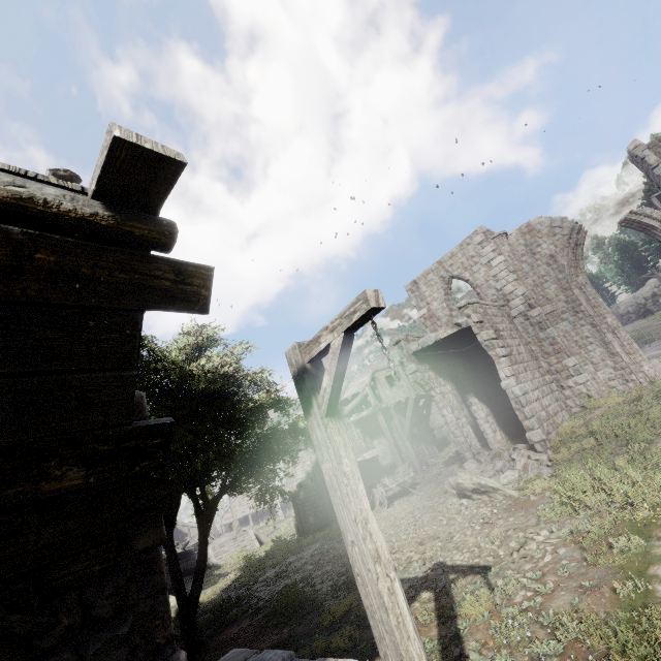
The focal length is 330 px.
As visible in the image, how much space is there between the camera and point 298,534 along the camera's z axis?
82.3ft

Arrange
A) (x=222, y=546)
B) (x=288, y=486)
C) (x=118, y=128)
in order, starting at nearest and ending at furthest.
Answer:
(x=118, y=128)
(x=288, y=486)
(x=222, y=546)

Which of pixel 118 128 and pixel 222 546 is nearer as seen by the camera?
pixel 118 128

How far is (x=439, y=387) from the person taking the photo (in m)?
15.7

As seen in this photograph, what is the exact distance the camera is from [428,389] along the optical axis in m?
15.4

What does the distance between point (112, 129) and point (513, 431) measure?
66.2 ft

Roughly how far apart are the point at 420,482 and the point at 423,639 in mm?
13469

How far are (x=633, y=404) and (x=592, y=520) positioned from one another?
29.8 ft

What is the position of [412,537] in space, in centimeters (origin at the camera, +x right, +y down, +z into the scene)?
(264, 667, 1064)

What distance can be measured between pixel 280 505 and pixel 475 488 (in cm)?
4466

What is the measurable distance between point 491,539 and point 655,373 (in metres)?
12.3

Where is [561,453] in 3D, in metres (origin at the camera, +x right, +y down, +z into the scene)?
(7.58, 4.06, 10.86)

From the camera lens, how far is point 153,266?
9.02 feet

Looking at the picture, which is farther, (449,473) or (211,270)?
(449,473)

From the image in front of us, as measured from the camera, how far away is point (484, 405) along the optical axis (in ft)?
57.7

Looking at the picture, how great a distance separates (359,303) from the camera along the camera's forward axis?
3.06m

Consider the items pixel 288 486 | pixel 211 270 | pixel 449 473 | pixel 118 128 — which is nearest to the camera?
pixel 118 128

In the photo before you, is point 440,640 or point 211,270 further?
point 440,640

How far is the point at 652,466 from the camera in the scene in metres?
7.62

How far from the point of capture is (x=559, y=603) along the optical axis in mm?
5176

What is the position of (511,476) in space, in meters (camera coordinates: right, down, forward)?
(5.81, 4.68, 10.59)

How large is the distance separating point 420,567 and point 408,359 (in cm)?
863

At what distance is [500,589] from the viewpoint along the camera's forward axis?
5867 millimetres
